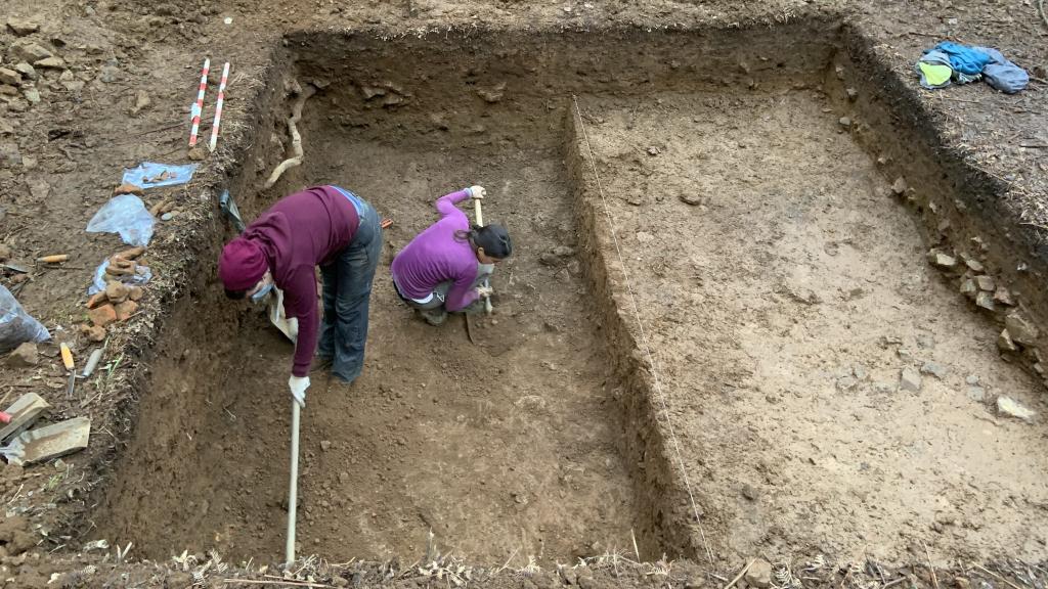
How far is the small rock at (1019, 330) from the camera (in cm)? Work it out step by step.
Edge pixels: (1005, 316), (1035, 343)
Physical span ≈ 22.7 cm
Span in pixels = sqrt((1035 - 1005)^2 + (343 - 316)^2) = 40 px
Focal length ≈ 620 px
Depth = focal length * physical span / span in pixels = 620 * 22.7 / 40 = 351.9 cm
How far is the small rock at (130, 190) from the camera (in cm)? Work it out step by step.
Edge pixels: (114, 190), (143, 189)
Physical span ≈ 16.4 cm
Span in pixels = sqrt((143 - 114)^2 + (190 - 189)^2) = 29 px
Depth = focal length * physical span / span in pixels = 620 * 16.4 / 29 = 350.6 cm
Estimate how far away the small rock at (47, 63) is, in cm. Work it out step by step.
Edge pixels: (33, 62), (66, 65)
Physical span ≈ 22.4 cm
Span in pixels = sqrt((66 - 33)^2 + (65 - 62)^2) = 33 px
Depth = focal length * physical span / span in pixels = 620 * 22.4 / 33 = 420.8 cm
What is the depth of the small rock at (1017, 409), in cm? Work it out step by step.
Edge pixels: (995, 399), (1031, 420)
Physical span ≈ 22.3 cm
Span in pixels = sqrt((1031 - 995)^2 + (420 - 399)^2) = 42 px
Depth = focal length * physical span / span in pixels = 620 * 22.3 / 42 = 329.2 cm
